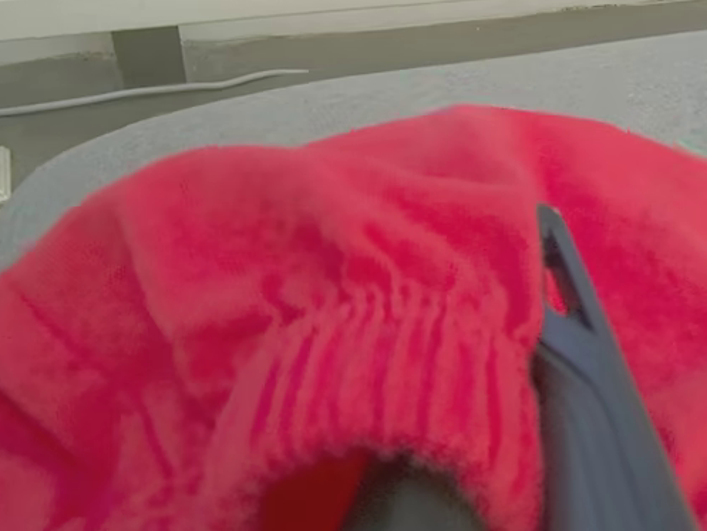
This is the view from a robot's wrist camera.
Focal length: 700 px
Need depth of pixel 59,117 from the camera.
Approximately 69.5 centimetres.
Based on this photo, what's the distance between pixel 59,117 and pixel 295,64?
It comes to 24.0 centimetres.
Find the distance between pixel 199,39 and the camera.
It's 78.4 centimetres away.
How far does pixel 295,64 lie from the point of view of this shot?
78.5 centimetres from the camera.
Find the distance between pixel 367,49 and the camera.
I'd say 83.0 centimetres.
